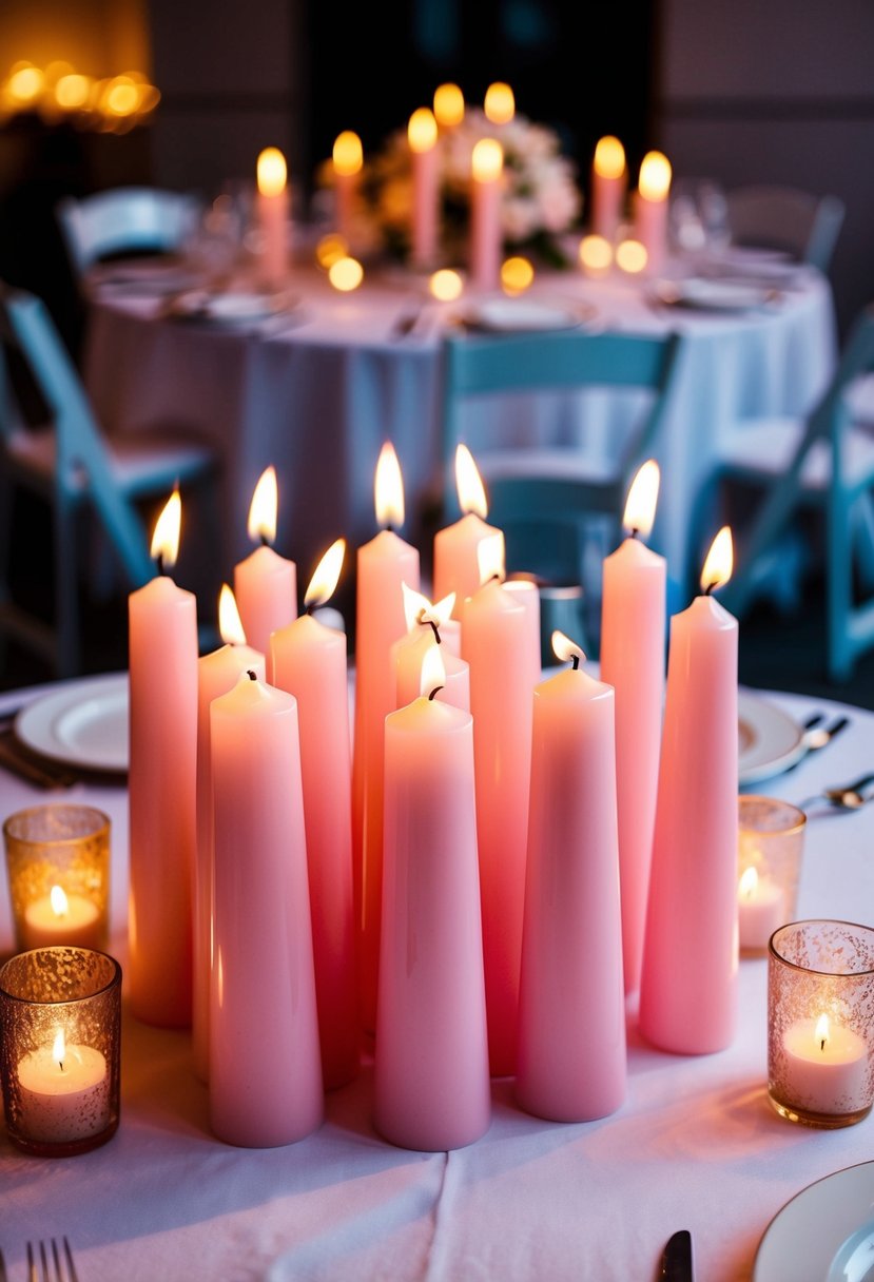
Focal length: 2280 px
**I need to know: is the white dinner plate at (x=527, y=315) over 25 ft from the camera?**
no

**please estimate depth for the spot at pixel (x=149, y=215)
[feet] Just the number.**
19.0

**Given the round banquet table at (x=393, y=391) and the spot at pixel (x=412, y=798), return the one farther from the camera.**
round banquet table at (x=393, y=391)

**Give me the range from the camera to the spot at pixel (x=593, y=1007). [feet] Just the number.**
4.6

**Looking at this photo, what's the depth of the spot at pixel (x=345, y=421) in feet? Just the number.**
13.6

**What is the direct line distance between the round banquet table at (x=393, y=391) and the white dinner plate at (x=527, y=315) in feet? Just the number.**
1.1

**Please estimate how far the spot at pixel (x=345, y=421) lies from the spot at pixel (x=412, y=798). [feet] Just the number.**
9.4

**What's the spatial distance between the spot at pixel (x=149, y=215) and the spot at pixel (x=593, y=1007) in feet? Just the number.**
15.2

